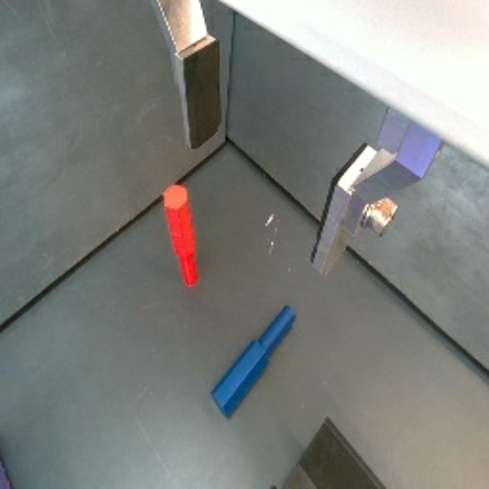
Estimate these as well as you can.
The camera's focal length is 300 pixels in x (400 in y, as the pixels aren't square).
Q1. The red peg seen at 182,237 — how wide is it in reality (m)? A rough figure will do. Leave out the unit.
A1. 0.02

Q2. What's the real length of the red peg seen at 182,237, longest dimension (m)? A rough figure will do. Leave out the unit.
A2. 0.10

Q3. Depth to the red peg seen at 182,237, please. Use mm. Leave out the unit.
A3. 276

